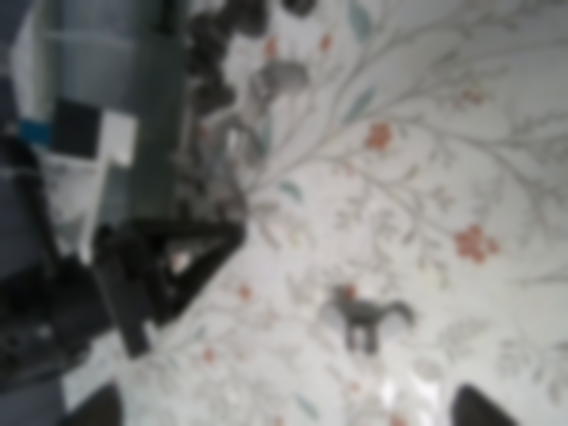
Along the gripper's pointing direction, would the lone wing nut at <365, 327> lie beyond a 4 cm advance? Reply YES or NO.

YES.

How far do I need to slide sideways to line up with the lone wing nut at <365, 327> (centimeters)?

4.8 cm right.

